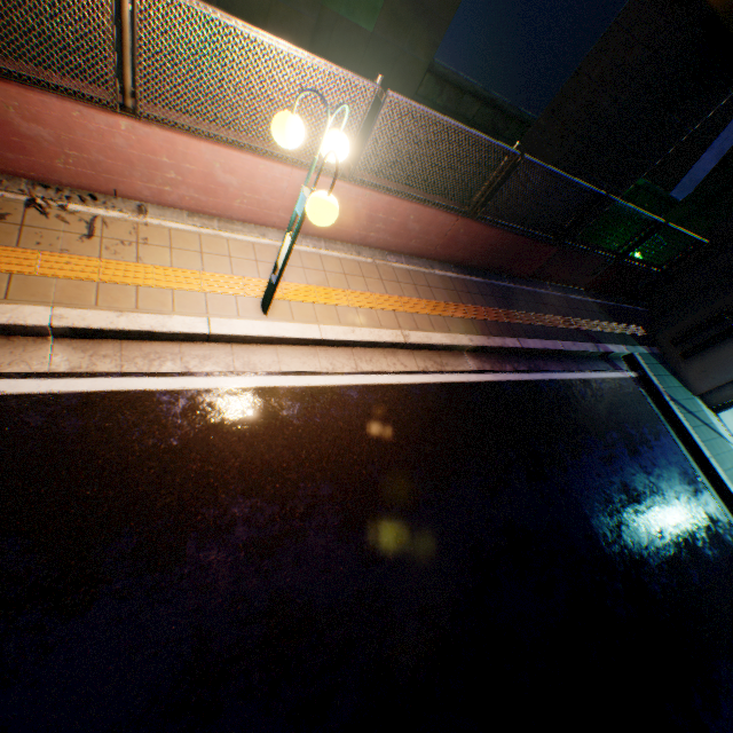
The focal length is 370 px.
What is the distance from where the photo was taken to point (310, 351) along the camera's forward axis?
4875 mm

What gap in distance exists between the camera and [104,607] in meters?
2.72

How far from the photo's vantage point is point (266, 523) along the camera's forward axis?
11.6 feet

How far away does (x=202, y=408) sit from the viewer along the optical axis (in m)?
3.84

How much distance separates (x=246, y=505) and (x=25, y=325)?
2590mm

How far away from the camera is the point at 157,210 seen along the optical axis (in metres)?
4.69

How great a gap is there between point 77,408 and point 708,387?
1274 centimetres

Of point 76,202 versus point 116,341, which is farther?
point 76,202

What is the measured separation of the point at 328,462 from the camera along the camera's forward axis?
416cm

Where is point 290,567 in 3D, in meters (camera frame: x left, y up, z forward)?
(0.71, -1.87, 3.42)

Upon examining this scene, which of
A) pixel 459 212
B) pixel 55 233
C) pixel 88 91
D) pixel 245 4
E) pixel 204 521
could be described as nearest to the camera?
pixel 204 521

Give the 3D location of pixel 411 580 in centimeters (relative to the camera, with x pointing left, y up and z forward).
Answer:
(-48, -225, 387)

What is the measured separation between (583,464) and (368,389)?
412 cm

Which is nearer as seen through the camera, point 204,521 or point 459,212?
point 204,521

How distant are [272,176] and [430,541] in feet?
16.2

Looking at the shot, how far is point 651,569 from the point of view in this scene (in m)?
5.61

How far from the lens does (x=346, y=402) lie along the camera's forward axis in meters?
4.71

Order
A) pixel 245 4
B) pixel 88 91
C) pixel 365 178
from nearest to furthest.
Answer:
1. pixel 88 91
2. pixel 365 178
3. pixel 245 4

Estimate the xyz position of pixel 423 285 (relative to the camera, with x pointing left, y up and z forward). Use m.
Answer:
(-1.02, 1.45, 6.58)

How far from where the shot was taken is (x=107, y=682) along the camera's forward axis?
99.8 inches

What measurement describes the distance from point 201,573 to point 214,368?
2.04 metres

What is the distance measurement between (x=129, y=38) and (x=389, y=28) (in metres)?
15.8

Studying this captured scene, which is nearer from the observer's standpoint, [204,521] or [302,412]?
[204,521]
